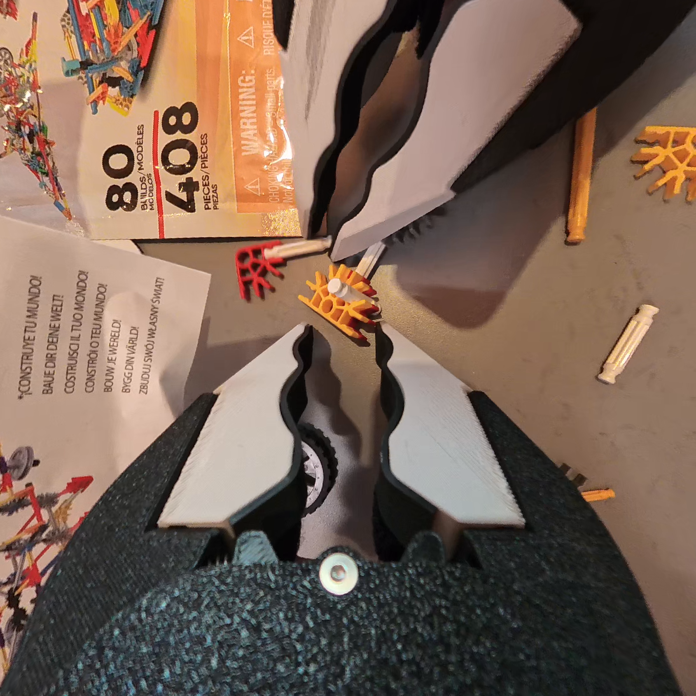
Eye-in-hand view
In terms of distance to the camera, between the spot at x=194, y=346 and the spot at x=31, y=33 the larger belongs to the spot at x=31, y=33.
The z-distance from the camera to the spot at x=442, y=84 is 87 mm.
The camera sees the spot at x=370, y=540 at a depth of 160 mm.
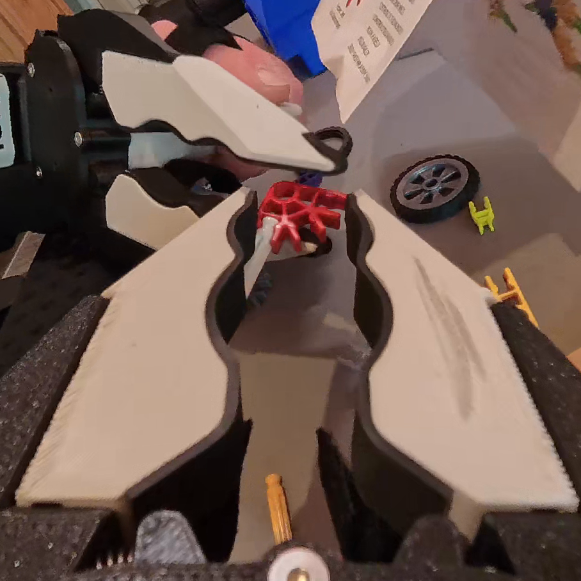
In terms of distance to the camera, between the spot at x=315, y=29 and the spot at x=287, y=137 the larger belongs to the spot at x=315, y=29.
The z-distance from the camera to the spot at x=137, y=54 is 170 mm.
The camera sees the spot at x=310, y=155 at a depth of 144 mm.
